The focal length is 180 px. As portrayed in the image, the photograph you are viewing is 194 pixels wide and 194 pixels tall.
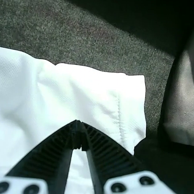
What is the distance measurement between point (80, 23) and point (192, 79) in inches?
5.57

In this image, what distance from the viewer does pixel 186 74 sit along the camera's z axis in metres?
0.210

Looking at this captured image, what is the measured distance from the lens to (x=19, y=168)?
83 mm

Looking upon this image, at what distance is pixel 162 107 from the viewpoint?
216 millimetres

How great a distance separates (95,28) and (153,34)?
0.238ft

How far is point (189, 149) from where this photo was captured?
0.217 metres

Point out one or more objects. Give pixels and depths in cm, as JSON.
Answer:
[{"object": "white shirt", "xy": [10, 93], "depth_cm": 17.8}]

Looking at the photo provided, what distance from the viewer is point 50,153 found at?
94mm

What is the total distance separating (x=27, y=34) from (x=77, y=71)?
65 mm

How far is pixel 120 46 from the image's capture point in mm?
215

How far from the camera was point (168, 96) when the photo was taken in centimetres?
21.1

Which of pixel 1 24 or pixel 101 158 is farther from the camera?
pixel 1 24

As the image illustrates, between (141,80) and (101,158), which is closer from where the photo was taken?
(101,158)

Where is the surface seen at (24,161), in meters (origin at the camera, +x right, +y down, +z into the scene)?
(-0.035, 0.031, 0.087)

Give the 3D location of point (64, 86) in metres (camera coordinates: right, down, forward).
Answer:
(-0.034, -0.010, 0.188)

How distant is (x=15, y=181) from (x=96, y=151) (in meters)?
0.042

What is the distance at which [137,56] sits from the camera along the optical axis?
0.716 feet
